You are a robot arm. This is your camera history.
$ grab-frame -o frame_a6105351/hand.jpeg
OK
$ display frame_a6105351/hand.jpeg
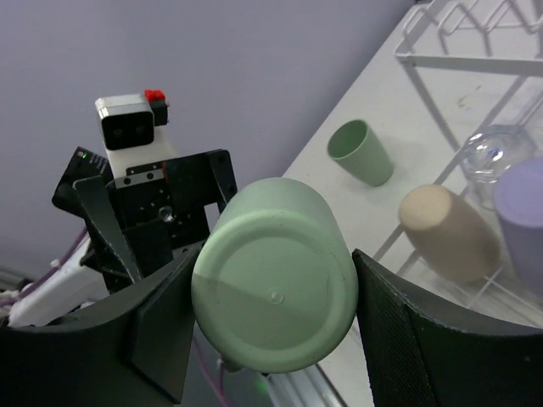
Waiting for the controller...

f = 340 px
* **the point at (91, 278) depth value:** 17 in
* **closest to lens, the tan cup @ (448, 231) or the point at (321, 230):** The point at (321, 230)
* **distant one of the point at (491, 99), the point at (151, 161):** The point at (491, 99)
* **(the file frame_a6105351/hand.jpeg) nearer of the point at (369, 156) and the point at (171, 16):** The point at (369, 156)
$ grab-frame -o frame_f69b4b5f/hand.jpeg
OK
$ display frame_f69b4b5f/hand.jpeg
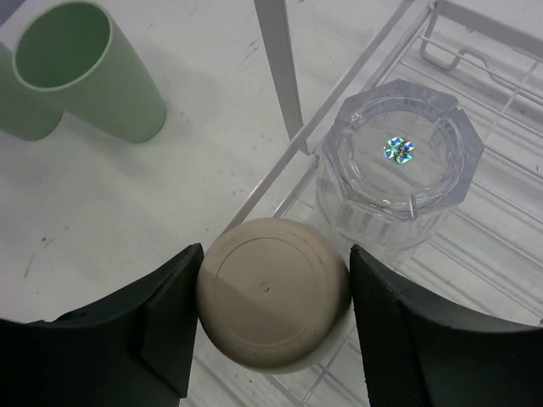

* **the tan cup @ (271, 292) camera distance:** 5 in
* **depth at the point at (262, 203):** 11 in
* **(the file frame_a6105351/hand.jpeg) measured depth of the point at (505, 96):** 19 in
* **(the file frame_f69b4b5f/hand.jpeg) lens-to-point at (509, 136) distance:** 11 in
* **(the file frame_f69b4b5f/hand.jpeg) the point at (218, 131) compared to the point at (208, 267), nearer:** The point at (208, 267)
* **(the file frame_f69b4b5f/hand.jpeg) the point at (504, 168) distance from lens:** 10 in
